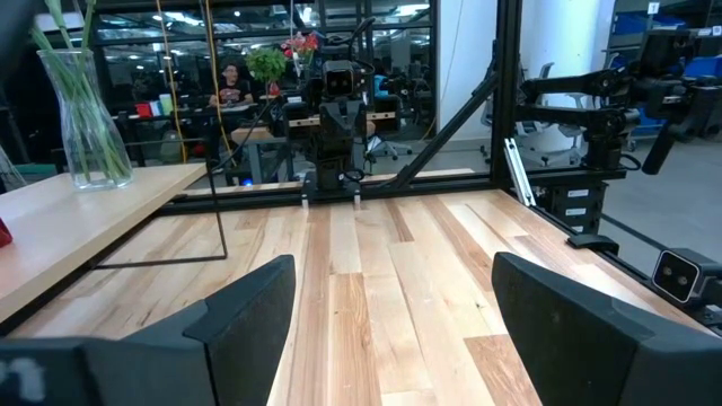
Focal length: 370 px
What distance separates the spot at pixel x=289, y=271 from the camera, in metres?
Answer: Roughly 0.099 m.
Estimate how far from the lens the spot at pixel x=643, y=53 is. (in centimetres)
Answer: Roughly 69.0 cm.
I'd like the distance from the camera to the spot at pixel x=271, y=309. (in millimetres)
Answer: Roughly 85 mm.
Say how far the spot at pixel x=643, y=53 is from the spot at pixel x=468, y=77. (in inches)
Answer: Roughly 155.3 in.
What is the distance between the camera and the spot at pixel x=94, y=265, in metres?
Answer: Roughly 0.553 m.
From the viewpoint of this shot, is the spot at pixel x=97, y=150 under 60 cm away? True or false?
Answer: True.
